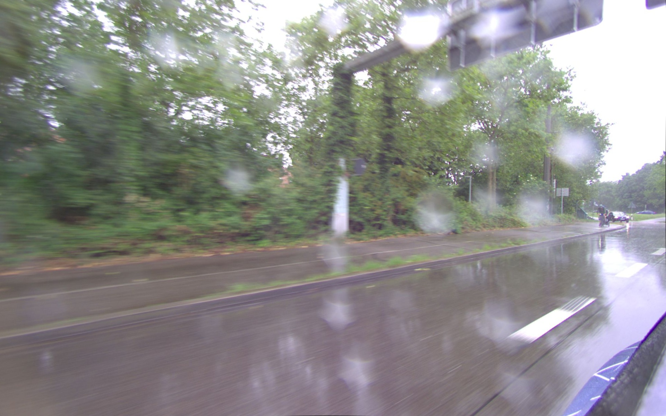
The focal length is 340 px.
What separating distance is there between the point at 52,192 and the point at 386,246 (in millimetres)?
9331

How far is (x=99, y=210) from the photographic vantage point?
26.5 ft

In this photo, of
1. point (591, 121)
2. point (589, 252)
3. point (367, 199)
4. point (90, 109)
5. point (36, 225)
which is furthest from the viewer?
point (591, 121)

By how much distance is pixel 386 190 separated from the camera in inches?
592

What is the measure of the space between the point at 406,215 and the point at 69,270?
11972mm

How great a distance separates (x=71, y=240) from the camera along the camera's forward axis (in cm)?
732

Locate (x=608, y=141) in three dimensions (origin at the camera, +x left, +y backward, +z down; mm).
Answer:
(-31565, -38879, -6822)

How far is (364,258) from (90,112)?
8954 millimetres

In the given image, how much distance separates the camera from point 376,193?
15.0 meters

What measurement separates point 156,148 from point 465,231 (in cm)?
1431

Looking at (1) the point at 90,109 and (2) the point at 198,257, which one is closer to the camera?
(2) the point at 198,257

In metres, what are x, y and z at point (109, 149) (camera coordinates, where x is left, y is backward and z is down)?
(6.49, -10.17, -1.56)

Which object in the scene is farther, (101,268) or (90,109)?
(90,109)

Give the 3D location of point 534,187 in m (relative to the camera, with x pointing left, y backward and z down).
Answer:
(-16.61, -27.80, -1.31)

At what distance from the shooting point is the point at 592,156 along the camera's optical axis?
3901 cm

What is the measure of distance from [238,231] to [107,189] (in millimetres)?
3548

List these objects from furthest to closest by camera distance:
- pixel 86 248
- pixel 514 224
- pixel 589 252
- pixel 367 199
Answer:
pixel 514 224, pixel 367 199, pixel 589 252, pixel 86 248

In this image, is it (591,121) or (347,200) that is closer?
(347,200)

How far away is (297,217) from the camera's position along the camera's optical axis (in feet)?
42.0

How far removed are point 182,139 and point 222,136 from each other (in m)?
2.51

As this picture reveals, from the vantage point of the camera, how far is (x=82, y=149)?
954 centimetres

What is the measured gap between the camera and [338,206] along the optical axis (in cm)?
1245

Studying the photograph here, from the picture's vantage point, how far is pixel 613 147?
40.9 m
